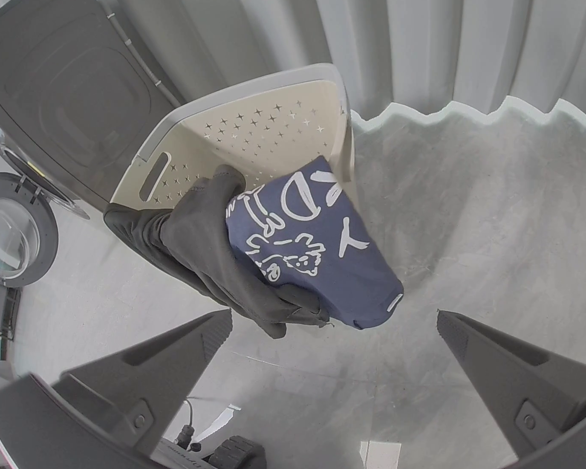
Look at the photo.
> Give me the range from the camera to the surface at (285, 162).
About 0.480 m.
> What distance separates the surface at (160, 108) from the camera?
About 0.566 m.
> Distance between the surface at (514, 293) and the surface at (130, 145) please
About 0.984 m.
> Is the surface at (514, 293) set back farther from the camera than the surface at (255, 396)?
No.
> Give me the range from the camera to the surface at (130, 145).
About 0.506 m.
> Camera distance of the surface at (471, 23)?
About 0.288 m.
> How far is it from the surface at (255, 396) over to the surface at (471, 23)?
About 1.064 m.
